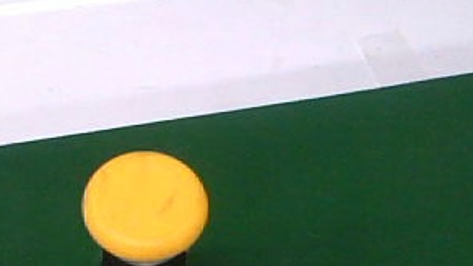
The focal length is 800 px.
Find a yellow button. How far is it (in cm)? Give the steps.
Position in the image: (145, 201)
Endpoints: (92, 233), (199, 179)
Apparent size = √((199 - 92)² + (233 - 179)²) = 120 px
Real size ≈ 3.6 cm
Distance from the camera = focal length × real size / apparent size = 800 × 3.6 / 120 = 24.0 cm
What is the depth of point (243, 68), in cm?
46.9
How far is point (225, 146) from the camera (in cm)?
35.3
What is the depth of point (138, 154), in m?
0.247
